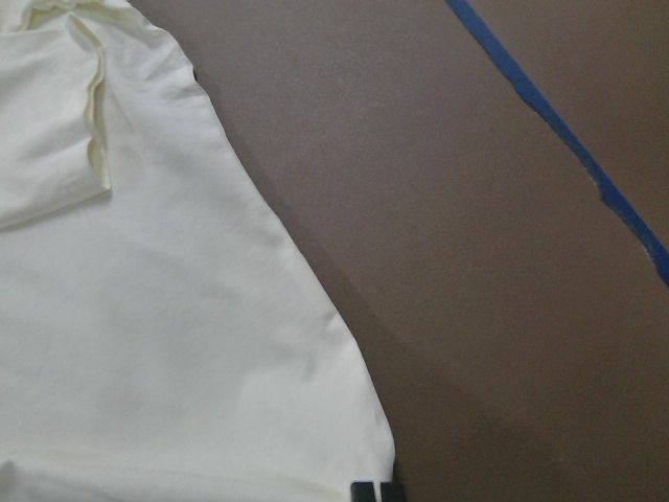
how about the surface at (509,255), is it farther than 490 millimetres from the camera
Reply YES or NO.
NO.
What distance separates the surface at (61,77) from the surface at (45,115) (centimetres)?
~2.7 centimetres.
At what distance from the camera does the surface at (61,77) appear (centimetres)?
~28.0 centimetres.
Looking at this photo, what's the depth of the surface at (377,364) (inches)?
~8.8 inches.
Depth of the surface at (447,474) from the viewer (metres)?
~0.208 metres.
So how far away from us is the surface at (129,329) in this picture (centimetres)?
~23.9 centimetres.
